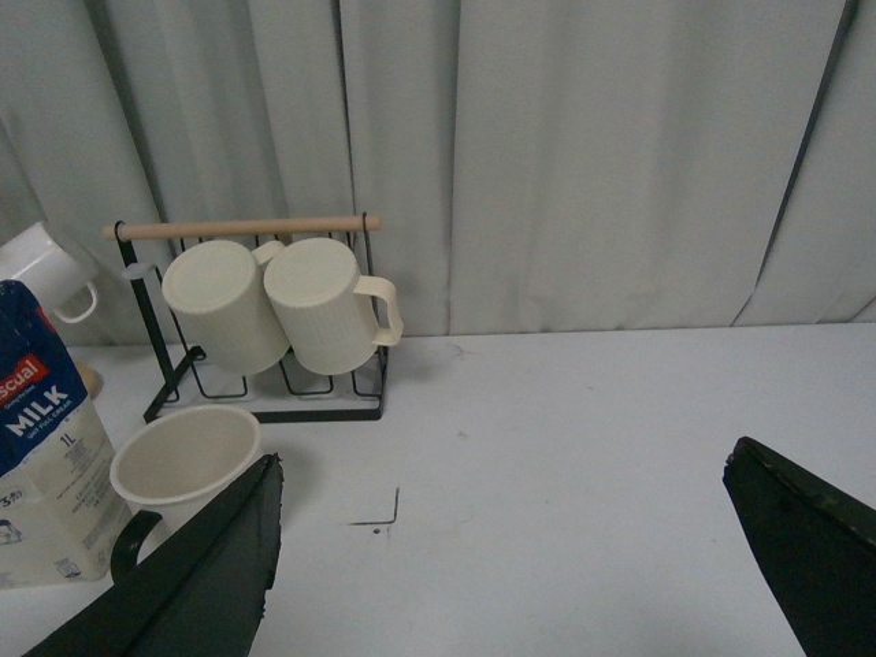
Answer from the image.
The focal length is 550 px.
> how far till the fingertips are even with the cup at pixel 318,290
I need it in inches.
12.1 in
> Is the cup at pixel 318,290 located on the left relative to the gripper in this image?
yes
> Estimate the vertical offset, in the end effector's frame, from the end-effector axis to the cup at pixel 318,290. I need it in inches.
4.4 in down
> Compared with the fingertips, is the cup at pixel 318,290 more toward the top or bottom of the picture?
top
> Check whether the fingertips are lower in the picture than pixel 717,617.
no
